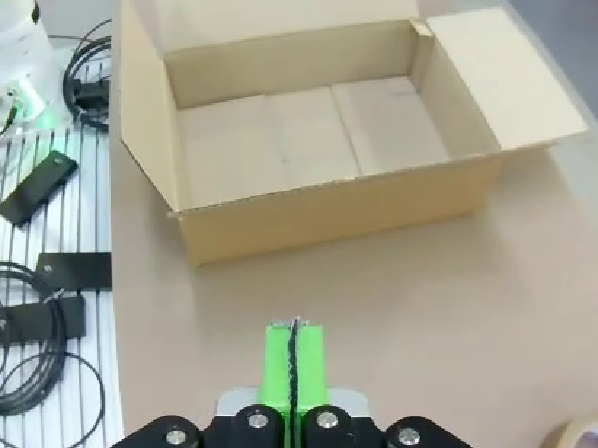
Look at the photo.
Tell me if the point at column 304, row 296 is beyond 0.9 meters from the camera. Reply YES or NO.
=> NO.
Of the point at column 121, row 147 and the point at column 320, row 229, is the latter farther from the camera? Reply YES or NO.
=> NO.
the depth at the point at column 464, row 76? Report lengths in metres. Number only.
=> 0.600
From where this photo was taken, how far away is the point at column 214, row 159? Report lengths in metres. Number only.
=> 0.664
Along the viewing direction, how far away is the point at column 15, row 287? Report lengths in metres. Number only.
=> 0.712
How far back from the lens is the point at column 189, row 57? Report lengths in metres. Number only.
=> 0.638
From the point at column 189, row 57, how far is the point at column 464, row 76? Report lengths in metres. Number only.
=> 0.343
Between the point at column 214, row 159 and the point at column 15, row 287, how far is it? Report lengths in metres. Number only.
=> 0.369
